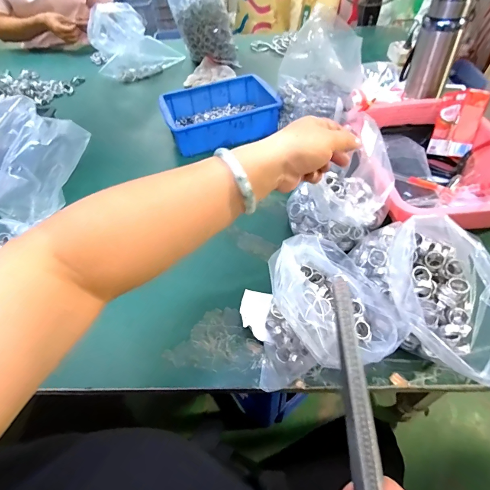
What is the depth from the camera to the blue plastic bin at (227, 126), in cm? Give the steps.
Edges: (168, 127), (280, 100)
Physical size across the line of sight ≈ 26.2 cm
Apparent size = √((280 - 168)² + (127 - 100)²) = 115 px
Focal length ≈ 320 px
Depth = focal length × physical size / apparent size = 320 × 26.2 / 115 = 72.9 cm
